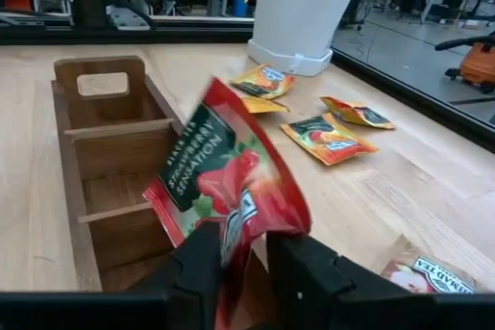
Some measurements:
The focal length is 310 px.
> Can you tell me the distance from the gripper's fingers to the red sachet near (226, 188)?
Roughly 0.6 in.
